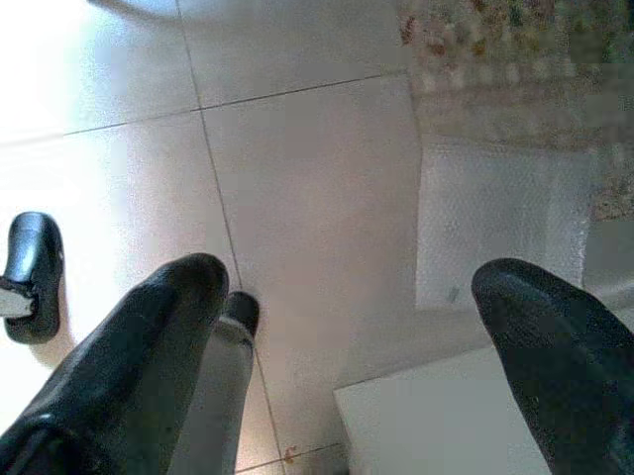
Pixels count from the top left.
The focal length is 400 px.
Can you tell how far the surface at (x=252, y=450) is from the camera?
approx. 64.5 cm
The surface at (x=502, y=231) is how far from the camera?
approx. 66.3 cm
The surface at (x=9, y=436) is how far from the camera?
approx. 5.3 cm
